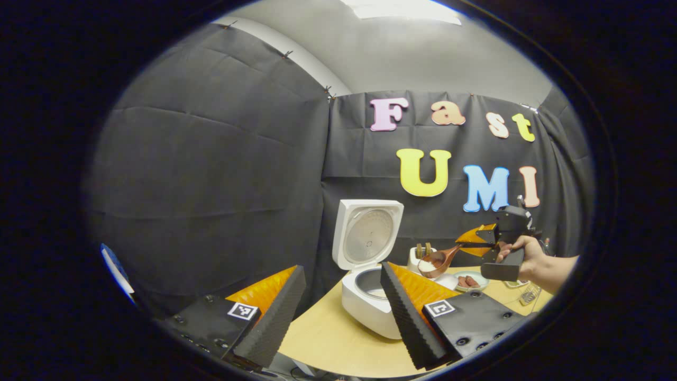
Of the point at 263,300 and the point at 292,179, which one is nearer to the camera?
the point at 263,300

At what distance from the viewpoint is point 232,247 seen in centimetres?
59.5

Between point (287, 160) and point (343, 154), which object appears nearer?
point (287, 160)

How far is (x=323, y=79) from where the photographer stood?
2042 mm

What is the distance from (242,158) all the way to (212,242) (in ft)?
1.402

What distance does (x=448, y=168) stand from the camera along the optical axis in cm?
86.9

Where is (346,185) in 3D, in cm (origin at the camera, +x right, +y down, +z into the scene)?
(4.6, -5.9, 113.2)

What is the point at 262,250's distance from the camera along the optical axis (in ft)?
2.437

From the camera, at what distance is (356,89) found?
267.7cm

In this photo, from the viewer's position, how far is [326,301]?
0.519 m

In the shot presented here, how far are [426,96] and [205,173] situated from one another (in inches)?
58.94

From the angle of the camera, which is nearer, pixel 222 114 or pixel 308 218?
pixel 222 114

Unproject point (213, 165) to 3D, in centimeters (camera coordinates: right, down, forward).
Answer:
(-49.4, -12.4, 52.0)

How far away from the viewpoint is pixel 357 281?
0.486 meters

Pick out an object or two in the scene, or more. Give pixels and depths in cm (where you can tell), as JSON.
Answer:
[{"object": "wooden table", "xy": [328, 338]}, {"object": "wooden spoon", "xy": [436, 260]}, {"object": "white rice cooker", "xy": [369, 301], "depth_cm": 36.1}]

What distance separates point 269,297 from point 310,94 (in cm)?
136.0

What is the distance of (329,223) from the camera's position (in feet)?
3.700

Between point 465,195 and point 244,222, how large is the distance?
1.186 meters
